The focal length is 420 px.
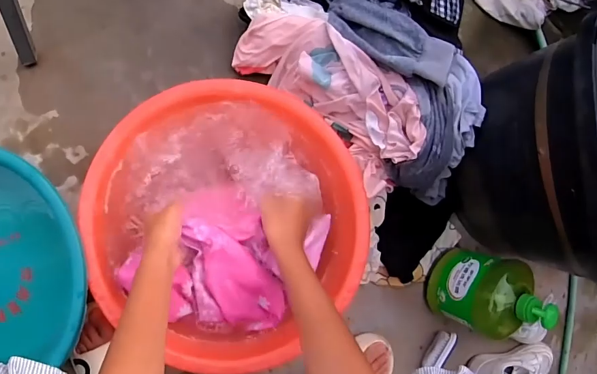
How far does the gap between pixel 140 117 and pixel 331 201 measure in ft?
0.887

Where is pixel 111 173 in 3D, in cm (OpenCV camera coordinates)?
(-22.8, -2.1, 48.2)

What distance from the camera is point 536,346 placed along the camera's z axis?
28.69 inches

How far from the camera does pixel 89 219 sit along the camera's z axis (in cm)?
45.2

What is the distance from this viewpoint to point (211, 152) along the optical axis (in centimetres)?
51.6

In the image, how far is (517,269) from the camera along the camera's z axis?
561 mm

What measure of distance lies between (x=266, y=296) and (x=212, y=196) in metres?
0.142

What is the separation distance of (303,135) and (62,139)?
356mm

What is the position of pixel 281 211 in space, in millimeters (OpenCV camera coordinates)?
(-21, 30, 502)

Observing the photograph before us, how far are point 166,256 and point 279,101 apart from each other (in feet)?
0.786

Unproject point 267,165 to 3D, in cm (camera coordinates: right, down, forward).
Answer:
(-3.8, -2.6, 52.9)

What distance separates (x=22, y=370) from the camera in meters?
0.256

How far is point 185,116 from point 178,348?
300 mm

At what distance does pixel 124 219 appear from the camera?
1.603 ft

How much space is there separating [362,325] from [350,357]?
0.342 metres

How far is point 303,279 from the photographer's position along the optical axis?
0.430 metres

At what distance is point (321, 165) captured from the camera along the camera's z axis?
558 millimetres

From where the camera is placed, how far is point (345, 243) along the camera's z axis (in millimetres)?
556
